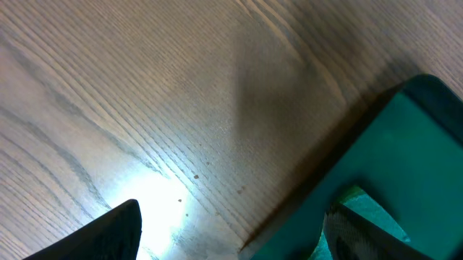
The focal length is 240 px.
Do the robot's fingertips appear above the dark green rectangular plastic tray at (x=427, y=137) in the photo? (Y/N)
N
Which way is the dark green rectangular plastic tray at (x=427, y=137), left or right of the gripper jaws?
right
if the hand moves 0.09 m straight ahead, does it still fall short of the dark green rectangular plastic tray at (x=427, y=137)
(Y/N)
Y
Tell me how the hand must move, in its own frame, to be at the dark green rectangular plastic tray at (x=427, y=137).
0.208 m right, 0.044 m down, 0.150 m forward
